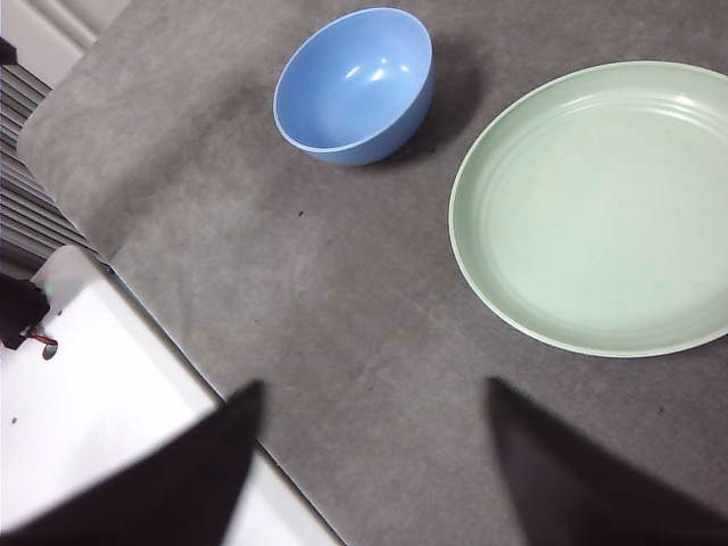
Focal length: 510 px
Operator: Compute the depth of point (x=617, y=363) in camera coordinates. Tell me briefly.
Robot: It's roughly 29.6 cm from the lens.
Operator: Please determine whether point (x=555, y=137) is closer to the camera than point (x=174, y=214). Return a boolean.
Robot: True
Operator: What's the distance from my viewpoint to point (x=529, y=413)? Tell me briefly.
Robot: Roughly 10.1 cm from the viewpoint.
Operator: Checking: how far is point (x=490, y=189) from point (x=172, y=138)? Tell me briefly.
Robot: Best guess: 35.4 cm.
